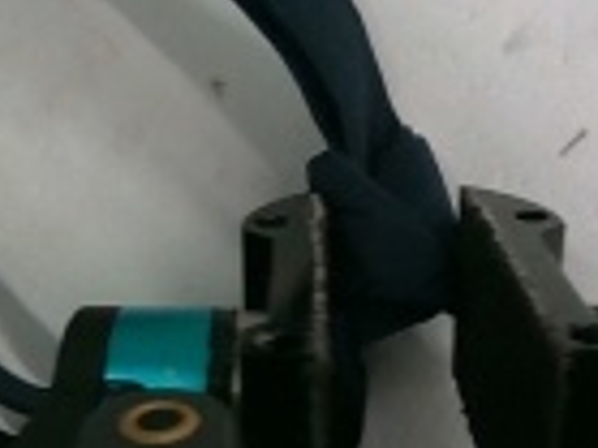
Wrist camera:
If I'm looking through this camera, how far away is the spot at pixel (402, 385)?
Answer:
about 11.0 centimeters
If I'm looking through this camera, how far away is the spot at pixel (109, 174)?
Answer:
about 11.4 centimeters
If I'm looking through this camera, how far away is the spot at pixel (518, 230)?
Answer:
about 8.5 centimeters
